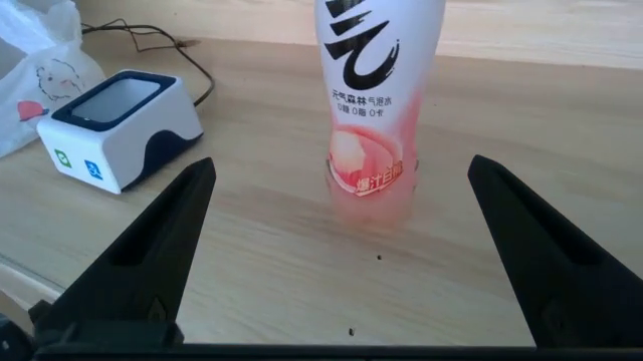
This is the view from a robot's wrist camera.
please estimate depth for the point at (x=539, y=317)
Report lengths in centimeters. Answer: The point at (x=539, y=317) sits about 8.3 centimeters away.
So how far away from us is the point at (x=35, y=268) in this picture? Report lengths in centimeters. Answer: Roughly 24.3 centimeters.
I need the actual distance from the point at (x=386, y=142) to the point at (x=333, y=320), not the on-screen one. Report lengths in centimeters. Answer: 11.1 centimeters
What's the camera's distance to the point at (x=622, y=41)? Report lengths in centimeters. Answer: About 40.9 centimeters.
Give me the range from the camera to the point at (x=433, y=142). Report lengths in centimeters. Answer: Depth: 34.0 centimeters.
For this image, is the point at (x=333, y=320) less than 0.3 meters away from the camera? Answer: yep
